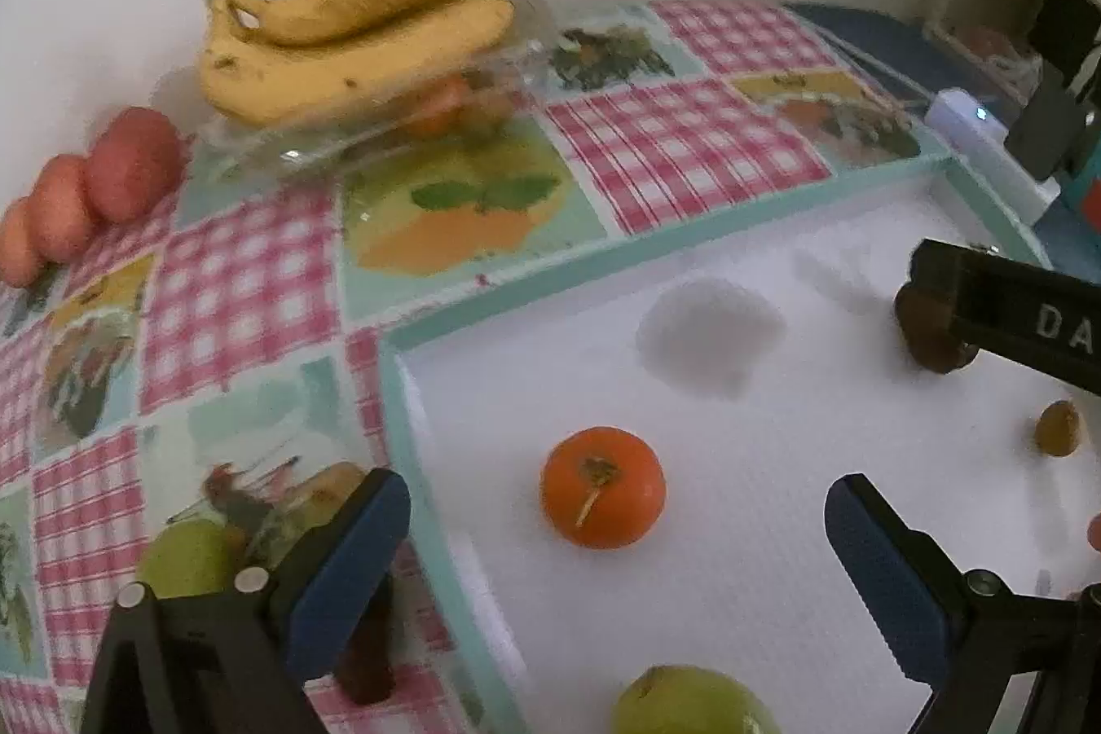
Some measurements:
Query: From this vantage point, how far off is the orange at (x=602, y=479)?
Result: Close to 13 cm.
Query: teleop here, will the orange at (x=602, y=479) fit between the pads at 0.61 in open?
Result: No.
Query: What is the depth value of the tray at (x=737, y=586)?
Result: Approximately 14 cm.
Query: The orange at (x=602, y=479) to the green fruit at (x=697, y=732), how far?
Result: Around 7 cm, point to point.
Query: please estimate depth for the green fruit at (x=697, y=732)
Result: Close to 9 cm.
